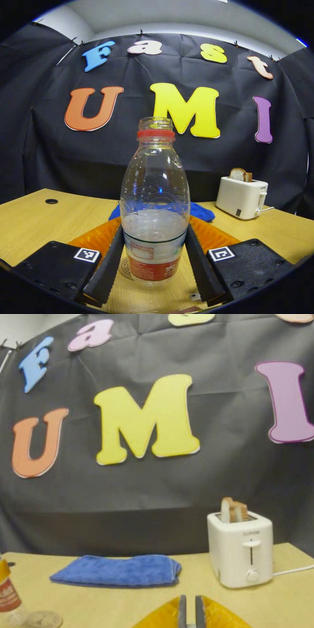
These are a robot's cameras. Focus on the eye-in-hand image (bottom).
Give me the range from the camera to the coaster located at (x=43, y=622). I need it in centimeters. around 34.6 centimeters
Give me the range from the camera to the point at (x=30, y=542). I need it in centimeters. around 94.8 centimeters
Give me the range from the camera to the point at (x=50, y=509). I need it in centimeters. around 88.9 centimeters
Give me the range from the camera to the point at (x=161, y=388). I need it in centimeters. around 78.1 centimeters
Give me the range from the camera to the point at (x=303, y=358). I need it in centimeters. around 59.9 centimeters
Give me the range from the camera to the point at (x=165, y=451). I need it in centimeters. around 76.0 centimeters
